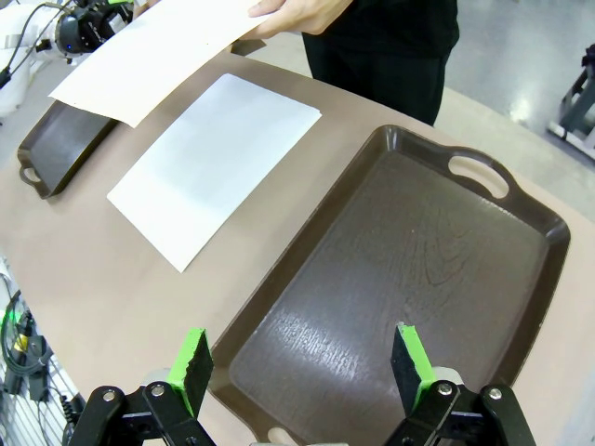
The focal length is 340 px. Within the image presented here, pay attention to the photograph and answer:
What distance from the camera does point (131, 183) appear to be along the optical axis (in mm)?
485

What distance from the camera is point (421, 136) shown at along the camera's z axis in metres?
0.395

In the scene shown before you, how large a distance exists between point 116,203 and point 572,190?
1846 millimetres

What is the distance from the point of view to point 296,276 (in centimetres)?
37.7

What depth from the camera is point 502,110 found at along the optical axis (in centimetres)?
151.6

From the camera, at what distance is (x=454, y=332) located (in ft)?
1.055

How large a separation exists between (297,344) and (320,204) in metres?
0.157

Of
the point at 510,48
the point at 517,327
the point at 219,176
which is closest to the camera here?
the point at 517,327

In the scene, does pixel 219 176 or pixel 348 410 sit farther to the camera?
pixel 219 176

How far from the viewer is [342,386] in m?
0.321

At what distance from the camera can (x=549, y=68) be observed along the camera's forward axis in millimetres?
1604

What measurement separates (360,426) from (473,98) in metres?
1.809

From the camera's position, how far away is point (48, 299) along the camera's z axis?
43.5cm

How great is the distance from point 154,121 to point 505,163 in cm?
153.0

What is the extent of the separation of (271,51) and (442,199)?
1.895 meters

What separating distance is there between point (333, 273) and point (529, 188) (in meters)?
0.291

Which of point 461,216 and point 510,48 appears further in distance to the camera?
point 510,48

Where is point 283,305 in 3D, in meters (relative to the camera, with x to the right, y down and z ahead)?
(-0.018, 0.081, 0.367)

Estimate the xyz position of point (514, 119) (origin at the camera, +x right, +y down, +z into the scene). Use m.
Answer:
(1.173, -0.617, 1.484)

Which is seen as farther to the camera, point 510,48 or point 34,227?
point 510,48

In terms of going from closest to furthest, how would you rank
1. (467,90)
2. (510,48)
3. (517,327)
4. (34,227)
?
(517,327), (34,227), (467,90), (510,48)

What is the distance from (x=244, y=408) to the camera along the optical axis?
31.7 cm

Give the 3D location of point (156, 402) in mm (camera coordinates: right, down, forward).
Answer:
(-40, 48, 80)
